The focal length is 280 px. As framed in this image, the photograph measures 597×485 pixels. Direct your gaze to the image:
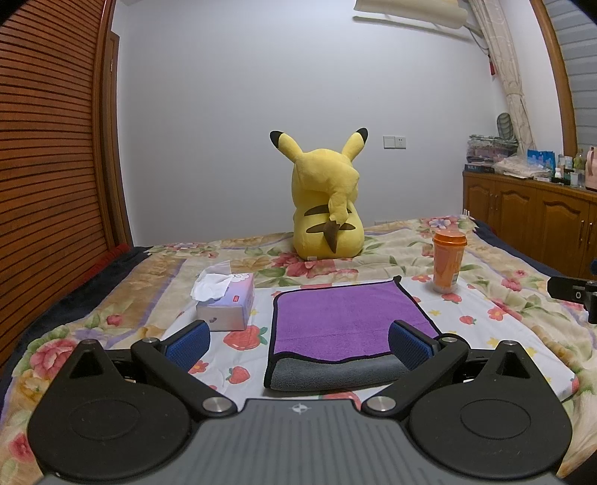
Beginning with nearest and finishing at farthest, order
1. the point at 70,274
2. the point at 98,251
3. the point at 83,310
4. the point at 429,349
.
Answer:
the point at 429,349, the point at 83,310, the point at 70,274, the point at 98,251

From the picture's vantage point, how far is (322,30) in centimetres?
146.1

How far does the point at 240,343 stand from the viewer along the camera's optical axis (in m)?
0.461

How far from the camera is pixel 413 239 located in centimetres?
102.0

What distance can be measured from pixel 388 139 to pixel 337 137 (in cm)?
36.7

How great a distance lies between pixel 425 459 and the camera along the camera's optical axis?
1.58 inches

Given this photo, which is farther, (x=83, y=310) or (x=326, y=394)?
(x=83, y=310)

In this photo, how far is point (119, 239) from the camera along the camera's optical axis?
880 mm

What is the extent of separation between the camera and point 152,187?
1744mm

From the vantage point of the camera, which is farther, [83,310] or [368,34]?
[368,34]

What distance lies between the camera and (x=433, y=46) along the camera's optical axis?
4.916 ft

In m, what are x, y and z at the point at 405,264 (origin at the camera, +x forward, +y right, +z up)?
(0.804, 0.316, -0.017)

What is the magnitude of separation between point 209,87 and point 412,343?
1.993 metres

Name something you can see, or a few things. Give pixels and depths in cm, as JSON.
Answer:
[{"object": "tissue box", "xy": [226, 304], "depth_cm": 48.7}, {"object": "orange cup", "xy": [448, 261], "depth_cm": 55.3}, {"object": "purple towel", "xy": [336, 321], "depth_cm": 50.9}, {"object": "yellow plush toy", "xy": [325, 209], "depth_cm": 86.1}, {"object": "cabinet", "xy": [530, 220], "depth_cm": 119.3}, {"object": "white strawberry-print cloth", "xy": [485, 336], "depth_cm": 40.6}]

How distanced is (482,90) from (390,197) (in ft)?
4.240

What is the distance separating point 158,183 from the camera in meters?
1.739

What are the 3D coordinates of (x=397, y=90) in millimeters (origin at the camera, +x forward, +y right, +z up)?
(1635, 680, 1196)

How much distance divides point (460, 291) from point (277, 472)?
66.4 cm
